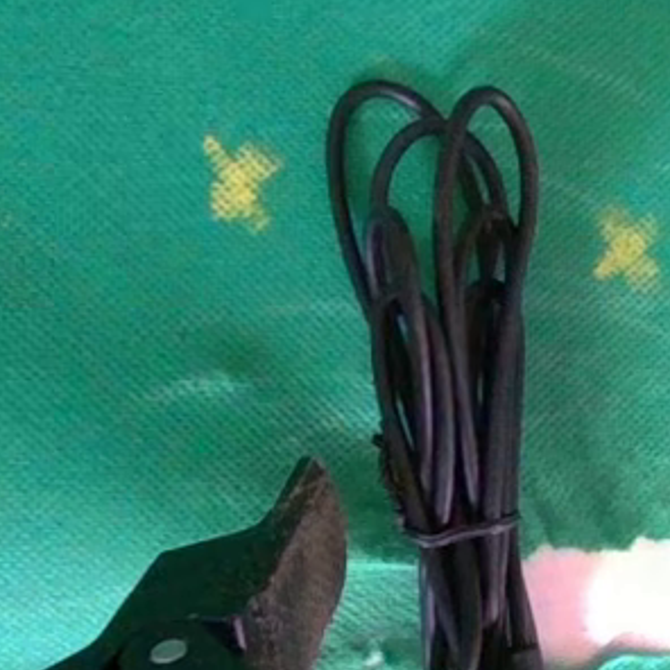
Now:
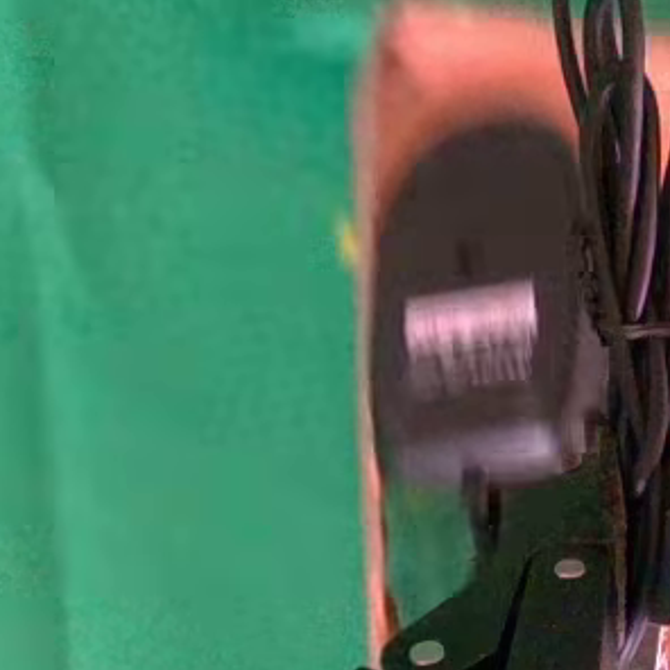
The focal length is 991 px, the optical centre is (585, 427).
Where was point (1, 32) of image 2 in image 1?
out of view
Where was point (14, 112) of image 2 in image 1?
out of view
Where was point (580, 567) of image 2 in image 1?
on the gripper
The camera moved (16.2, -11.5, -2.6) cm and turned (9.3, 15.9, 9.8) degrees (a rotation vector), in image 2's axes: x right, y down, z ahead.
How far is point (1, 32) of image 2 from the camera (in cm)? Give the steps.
Match in image 1: out of view, so can't triangulate
Estimated depth ≈ 24.8 cm
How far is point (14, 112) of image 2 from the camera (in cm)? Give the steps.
Match in image 1: out of view, so can't triangulate
Estimated depth ≈ 24.8 cm
